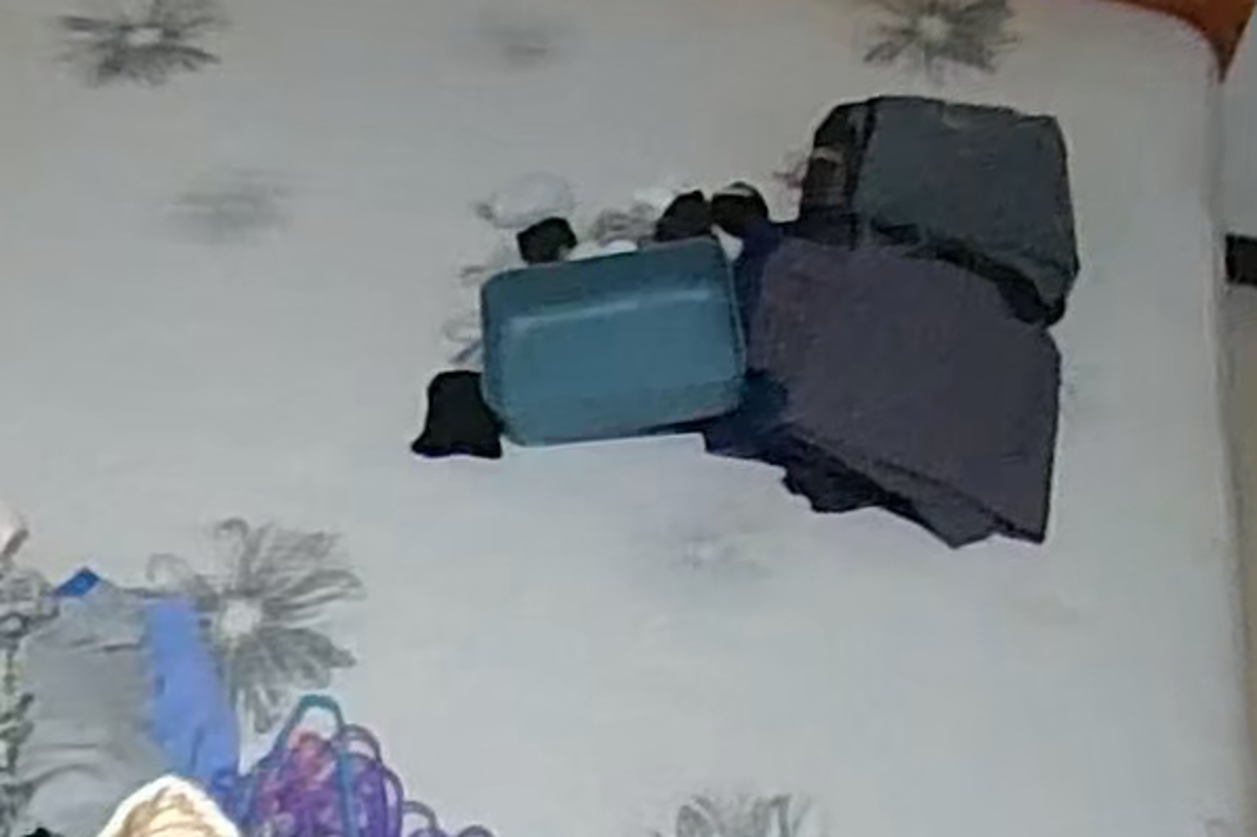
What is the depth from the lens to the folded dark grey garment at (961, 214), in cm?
165.4
